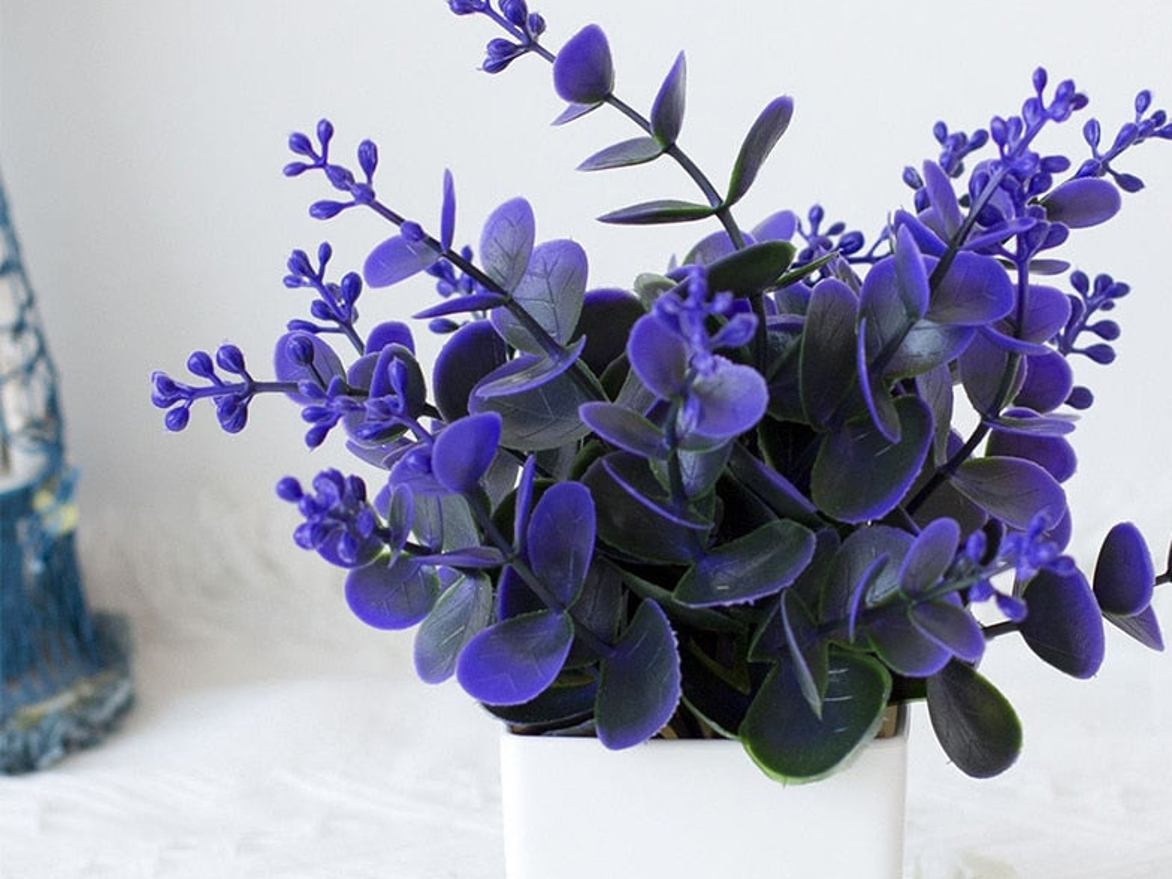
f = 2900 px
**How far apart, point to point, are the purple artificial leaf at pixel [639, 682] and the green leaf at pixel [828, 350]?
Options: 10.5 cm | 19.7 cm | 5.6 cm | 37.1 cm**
5.6 cm

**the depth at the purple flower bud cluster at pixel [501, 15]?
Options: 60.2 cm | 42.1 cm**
42.1 cm

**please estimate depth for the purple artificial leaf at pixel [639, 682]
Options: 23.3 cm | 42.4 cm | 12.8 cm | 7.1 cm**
42.4 cm

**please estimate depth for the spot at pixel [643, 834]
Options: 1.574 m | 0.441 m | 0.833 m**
0.441 m

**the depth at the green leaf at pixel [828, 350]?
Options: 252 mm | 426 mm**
426 mm

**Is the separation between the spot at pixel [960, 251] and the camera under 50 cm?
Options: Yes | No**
Yes

